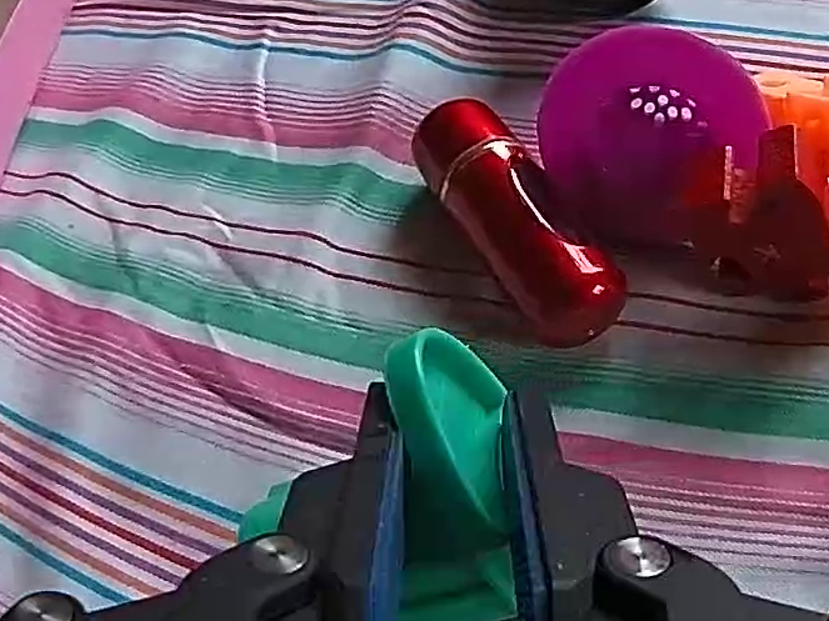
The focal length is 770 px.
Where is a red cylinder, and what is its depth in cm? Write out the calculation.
Position in the image: (564, 286)
Opposite edges: (478, 250), (551, 196)
Apparent size = sqrt((551 - 478)**2 + (250 - 196)**2) = 91 px
Physical size ~ 2.1 cm
Distance from the camera = focal length * physical size / apparent size = 770 * 2.1 / 91 = 17.8 cm
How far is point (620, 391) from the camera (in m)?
0.17
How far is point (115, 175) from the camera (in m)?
0.24
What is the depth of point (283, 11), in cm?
27.3
